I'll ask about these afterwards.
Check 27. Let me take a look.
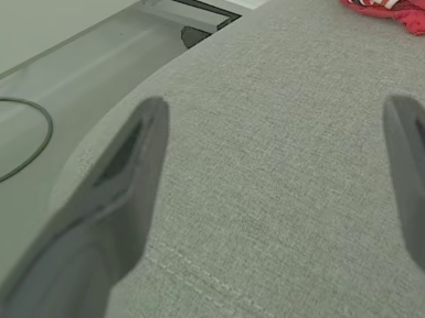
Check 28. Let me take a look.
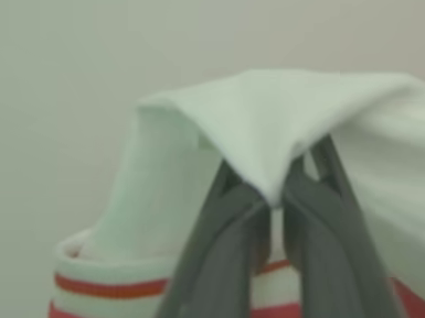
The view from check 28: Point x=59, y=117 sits 26.9 centimetres from the camera.
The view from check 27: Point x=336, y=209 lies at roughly 25.6 centimetres from the camera.
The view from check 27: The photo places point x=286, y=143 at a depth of 29.1 centimetres.
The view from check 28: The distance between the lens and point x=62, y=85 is 26.6 centimetres.
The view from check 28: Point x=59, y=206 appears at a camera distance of 28.0 centimetres.
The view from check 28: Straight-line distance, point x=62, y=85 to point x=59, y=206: 6.1 centimetres.
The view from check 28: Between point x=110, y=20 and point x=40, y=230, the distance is 11.1 centimetres.
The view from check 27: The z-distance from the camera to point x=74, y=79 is 103.8 centimetres.
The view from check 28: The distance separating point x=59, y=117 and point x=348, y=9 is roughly 16.8 centimetres.
